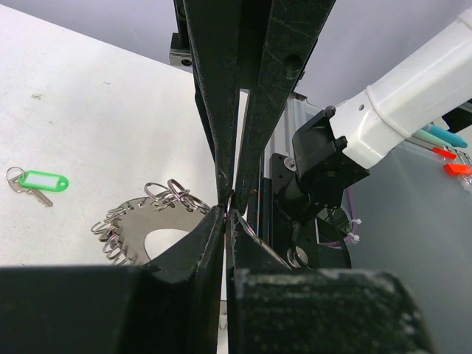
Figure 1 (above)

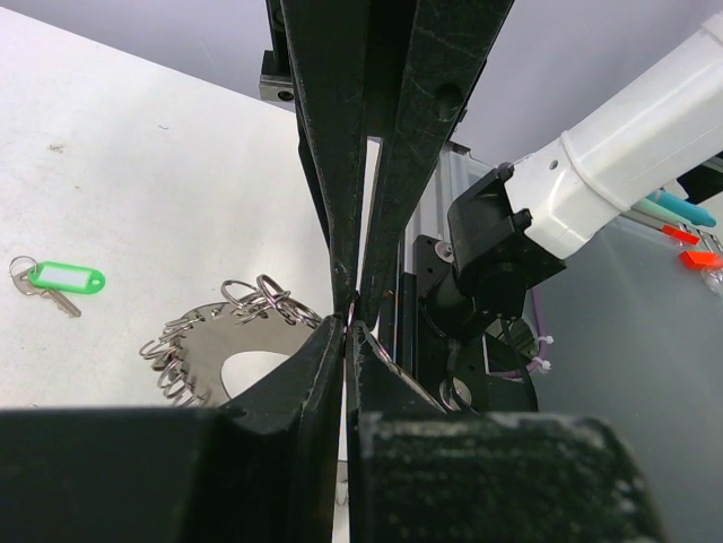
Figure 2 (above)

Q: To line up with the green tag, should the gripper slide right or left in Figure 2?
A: left
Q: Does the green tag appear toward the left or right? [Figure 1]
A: left
